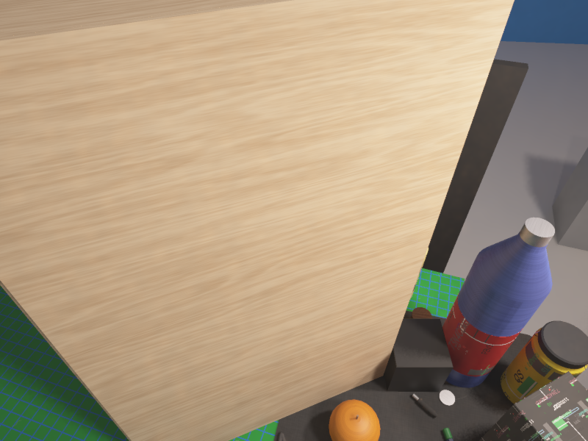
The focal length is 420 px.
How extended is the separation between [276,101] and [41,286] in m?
0.20

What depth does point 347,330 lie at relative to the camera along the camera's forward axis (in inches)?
19.79

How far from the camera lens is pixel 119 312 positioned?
0.33m

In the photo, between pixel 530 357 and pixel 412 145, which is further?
pixel 530 357

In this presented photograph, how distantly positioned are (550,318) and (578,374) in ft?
4.14

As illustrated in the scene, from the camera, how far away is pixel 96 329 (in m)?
0.33

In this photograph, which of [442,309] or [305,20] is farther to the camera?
[442,309]

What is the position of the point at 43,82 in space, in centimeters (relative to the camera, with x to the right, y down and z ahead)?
(-11.7, -6.5, 19.8)

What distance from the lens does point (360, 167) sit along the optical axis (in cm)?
32.1

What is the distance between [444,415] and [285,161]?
1.695ft

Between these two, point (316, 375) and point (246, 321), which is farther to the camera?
point (316, 375)

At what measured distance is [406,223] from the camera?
1.305ft

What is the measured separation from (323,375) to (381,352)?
90 millimetres

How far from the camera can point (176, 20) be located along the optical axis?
0.20 metres

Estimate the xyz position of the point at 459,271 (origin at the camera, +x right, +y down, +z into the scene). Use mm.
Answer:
(696, 215, 1774)

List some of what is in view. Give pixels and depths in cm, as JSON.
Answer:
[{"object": "bottle", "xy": [497, 301], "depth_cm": 49.6}, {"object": "jar", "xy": [545, 359], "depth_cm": 54.1}, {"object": "box", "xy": [418, 357], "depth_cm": 59.4}, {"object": "plug", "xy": [425, 406], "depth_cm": 62.0}]

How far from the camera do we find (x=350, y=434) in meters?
0.55

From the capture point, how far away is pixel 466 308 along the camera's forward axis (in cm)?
54.8
